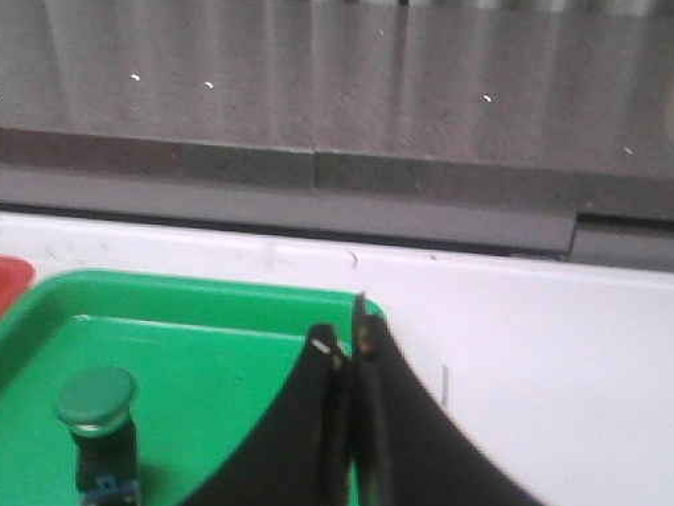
Answer farther or closer: relative to the camera, which way must the green tray at x=210, y=348 move to reach the green button?
Answer: closer
Locate the green tray at x=210, y=348 first; is the green button on its left or right side in the image?
Answer: left
I'm curious, is the green button wider than 1.6 cm?
Answer: yes
